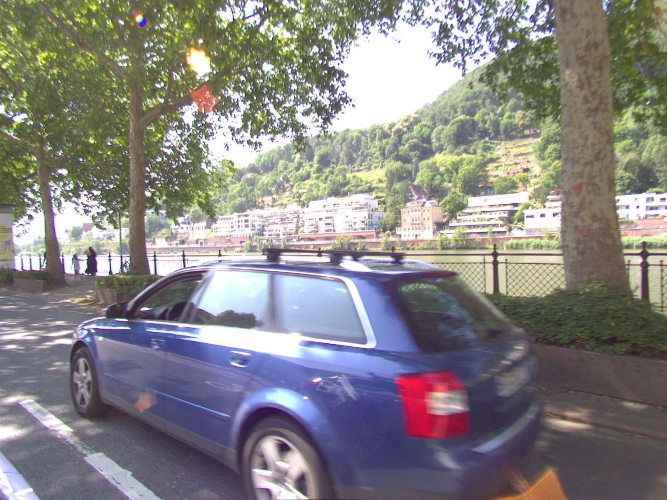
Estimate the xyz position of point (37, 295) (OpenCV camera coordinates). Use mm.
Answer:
(-10896, 1606, 14920)

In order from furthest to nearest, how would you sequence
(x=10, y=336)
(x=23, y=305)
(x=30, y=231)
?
(x=30, y=231) > (x=23, y=305) > (x=10, y=336)

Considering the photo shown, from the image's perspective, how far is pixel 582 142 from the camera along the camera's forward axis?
16.0 feet

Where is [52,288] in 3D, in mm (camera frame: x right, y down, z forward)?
(-11269, 1525, 16310)

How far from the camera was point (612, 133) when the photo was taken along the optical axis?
15.7 feet

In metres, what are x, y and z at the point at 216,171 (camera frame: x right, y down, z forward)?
(-6.66, -4.34, 23.40)

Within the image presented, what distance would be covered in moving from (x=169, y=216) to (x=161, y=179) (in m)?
2.13

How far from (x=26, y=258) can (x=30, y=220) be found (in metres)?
3.10

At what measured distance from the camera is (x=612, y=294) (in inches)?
188

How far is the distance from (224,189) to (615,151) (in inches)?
838

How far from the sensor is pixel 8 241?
77.4 feet

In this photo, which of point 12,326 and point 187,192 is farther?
point 187,192

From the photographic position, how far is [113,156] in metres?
21.5

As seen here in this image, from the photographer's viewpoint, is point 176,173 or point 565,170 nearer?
point 565,170

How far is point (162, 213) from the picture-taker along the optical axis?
22.5 meters

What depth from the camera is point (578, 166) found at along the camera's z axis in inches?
193

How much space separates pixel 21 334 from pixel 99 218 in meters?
23.5

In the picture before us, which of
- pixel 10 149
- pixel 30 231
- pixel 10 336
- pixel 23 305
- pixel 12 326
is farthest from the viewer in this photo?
pixel 30 231

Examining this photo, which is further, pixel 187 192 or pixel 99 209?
pixel 99 209

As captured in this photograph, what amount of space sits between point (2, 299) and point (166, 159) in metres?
8.45

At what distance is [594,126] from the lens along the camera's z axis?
4829 mm

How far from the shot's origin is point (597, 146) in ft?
15.7

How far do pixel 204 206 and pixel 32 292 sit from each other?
411 inches
